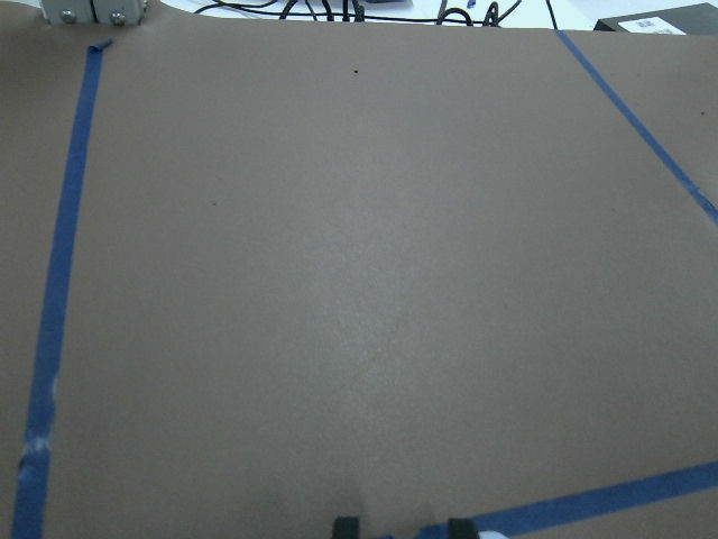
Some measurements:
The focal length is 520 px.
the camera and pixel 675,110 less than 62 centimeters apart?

Yep

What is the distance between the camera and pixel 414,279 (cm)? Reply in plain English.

Roughly 27.8 centimeters from the viewpoint.

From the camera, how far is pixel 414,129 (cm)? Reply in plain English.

Depth: 36.4 centimeters.

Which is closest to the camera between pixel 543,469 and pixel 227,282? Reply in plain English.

Pixel 543,469.

